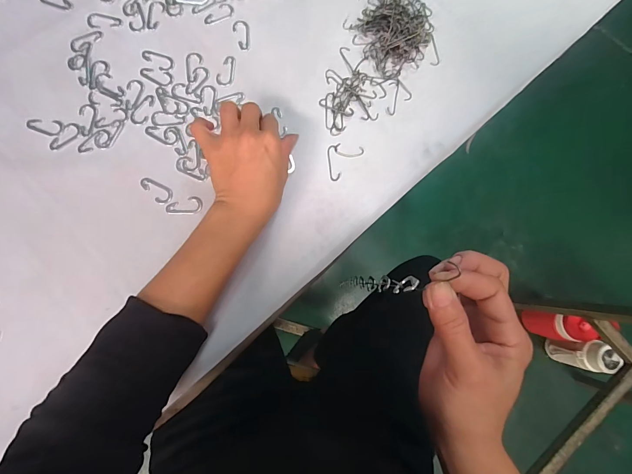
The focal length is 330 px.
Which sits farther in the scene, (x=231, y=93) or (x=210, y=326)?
(x=231, y=93)

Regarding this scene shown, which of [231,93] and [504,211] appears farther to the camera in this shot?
[504,211]

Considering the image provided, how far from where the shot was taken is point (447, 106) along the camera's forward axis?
15.34 inches

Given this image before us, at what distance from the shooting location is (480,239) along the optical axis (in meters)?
1.226

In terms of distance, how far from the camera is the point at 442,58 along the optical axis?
39.8 cm

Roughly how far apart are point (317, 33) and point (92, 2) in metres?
0.254

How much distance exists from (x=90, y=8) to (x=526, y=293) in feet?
4.979

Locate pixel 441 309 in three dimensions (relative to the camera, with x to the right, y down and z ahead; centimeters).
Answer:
(7.4, 4.3, 19.5)

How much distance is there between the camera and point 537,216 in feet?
3.967

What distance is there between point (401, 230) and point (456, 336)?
1010 mm

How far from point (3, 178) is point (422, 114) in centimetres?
45.3

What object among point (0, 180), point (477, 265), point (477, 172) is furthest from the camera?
point (477, 172)

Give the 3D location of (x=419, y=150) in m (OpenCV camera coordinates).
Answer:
(0.119, -0.099, 0.376)

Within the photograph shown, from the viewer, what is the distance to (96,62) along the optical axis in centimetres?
36.1

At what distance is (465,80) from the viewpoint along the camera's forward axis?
398 millimetres

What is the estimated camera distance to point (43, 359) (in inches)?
12.54

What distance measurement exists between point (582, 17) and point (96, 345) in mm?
643

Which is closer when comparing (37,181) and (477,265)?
(477,265)

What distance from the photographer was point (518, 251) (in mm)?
1228

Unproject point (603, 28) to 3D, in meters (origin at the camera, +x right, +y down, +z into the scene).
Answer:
(1.237, -0.894, 1.408)

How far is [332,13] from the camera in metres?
0.390

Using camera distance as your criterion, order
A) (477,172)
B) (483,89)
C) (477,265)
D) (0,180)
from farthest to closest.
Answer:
(477,172)
(483,89)
(0,180)
(477,265)

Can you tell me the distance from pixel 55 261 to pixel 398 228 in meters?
1.009
